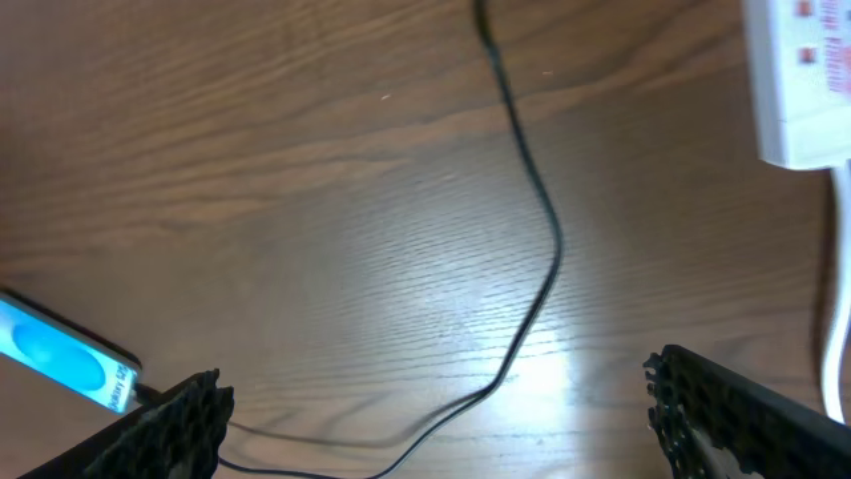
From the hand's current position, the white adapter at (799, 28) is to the right.
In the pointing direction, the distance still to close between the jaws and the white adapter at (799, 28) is 159 millimetres.
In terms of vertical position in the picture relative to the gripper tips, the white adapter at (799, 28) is further up.
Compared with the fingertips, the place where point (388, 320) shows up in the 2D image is higher.
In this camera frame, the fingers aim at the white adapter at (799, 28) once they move up.
